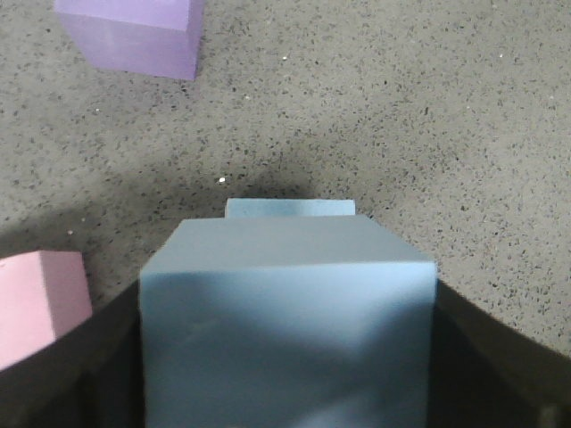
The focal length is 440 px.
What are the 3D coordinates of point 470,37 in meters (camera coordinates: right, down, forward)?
(0.124, -0.105, 0.296)

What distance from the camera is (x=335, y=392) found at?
0.09 meters

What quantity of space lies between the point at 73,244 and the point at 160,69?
10.8 cm

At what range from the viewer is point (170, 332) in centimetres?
8.8

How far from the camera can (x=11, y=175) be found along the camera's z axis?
24.0 cm

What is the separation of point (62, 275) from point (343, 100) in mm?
185

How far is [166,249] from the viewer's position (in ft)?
0.34

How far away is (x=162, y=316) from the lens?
88 millimetres

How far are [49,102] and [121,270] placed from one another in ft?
0.34

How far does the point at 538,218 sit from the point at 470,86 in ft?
0.31

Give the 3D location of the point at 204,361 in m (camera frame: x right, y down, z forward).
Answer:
(-0.017, 0.034, 0.090)

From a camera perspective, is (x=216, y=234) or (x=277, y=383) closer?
(x=277, y=383)

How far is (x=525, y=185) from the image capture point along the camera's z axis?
0.939ft

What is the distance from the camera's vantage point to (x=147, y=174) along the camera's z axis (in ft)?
0.82

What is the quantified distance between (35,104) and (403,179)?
8.66 inches

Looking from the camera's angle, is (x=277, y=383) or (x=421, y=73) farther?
(x=421, y=73)

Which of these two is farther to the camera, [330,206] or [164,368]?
[330,206]

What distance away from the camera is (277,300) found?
90 millimetres

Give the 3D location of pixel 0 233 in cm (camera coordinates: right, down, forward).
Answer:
(-15.2, 2.1, 23.5)

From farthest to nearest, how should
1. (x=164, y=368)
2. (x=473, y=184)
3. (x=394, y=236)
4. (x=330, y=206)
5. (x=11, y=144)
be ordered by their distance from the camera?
(x=473, y=184) > (x=11, y=144) > (x=330, y=206) > (x=394, y=236) > (x=164, y=368)

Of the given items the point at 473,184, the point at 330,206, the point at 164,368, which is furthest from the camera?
the point at 473,184

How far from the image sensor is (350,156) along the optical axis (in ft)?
0.89

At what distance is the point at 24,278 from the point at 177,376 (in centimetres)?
12.2
